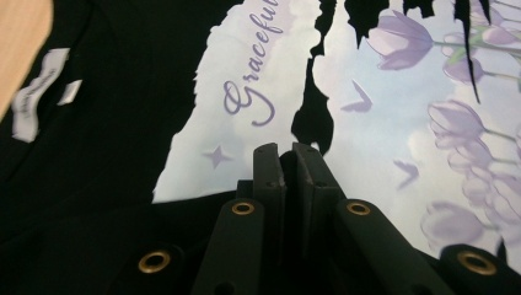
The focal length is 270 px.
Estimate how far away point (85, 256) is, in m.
0.095
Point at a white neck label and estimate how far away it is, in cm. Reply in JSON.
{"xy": [33, 101], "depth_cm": 14.5}
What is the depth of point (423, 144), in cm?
12.6
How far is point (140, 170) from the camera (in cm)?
13.5
